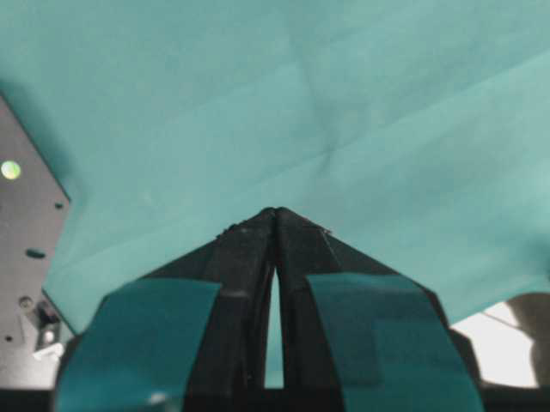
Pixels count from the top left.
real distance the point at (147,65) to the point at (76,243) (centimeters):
14.2
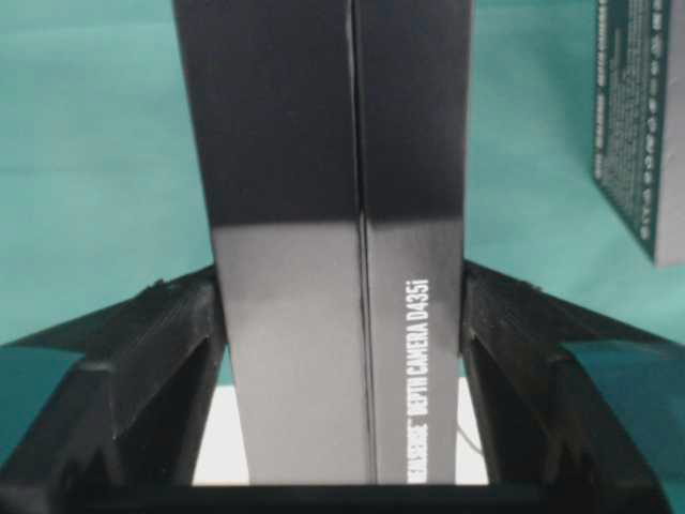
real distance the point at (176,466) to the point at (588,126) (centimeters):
30.5
